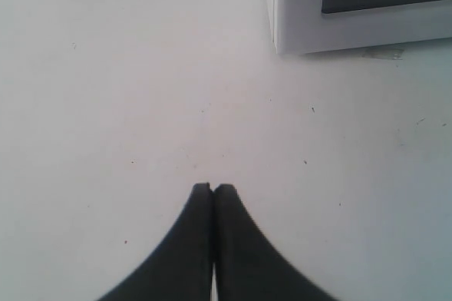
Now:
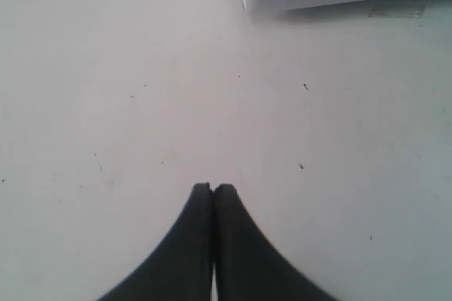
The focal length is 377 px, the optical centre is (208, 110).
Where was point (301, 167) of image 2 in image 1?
[304, 161]
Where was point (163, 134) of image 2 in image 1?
[222, 139]
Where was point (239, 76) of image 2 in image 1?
[269, 100]
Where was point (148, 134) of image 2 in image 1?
[213, 138]
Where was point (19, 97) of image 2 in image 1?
[132, 109]
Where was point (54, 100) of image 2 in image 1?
[153, 112]
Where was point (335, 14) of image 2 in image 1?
[339, 54]
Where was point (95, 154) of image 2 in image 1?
[183, 149]
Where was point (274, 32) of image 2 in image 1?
[295, 67]
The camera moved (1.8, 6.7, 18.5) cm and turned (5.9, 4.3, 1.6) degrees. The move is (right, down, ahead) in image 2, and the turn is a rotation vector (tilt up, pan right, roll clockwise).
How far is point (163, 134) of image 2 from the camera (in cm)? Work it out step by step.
In image 1: (222, 139)
Lens distortion: small
Without the rotation = (222, 139) rotated by (-5.9, -4.3, -1.6) degrees = (195, 179)
Parallax in y = 179 − 134 = 45 px
Pixels from centre = 179 − 110 = 69 px
Depth = (focal length × move down − pixels from centre × move ahead) / parallax = (377 × 6.7 − 69 × 18.5) / 45 = (2525.9 − 1276.5) / 45 = 1249.4 / 45 = 27.8 cm
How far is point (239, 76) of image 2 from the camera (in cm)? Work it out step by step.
In image 1: (269, 100)
Lens distortion: small
Without the rotation = (269, 100) rotated by (-5.9, -4.3, -1.6) degrees = (241, 138)
Parallax in y = 138 − 76 = 62 px
Pixels from centre = 138 − 110 = 28 px
Depth = (focal length × move down − pixels from centre × move ahead) / parallax = (377 × 6.7 − 28 × 18.5) / 62 = (2525.9 − 518) / 62 = 2007.9 / 62 = 32.4 cm
